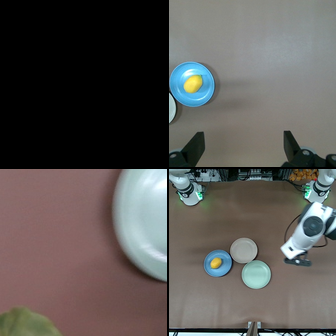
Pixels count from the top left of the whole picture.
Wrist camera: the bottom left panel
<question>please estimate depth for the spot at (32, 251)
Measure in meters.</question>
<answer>0.38 meters</answer>
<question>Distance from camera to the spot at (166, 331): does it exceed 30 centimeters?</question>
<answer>yes</answer>
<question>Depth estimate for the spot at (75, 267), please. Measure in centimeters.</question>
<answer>40 centimeters</answer>
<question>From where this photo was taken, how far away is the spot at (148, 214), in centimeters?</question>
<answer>39 centimeters</answer>
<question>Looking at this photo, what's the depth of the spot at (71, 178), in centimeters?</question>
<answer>38 centimeters</answer>
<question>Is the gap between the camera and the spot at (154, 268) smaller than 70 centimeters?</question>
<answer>yes</answer>
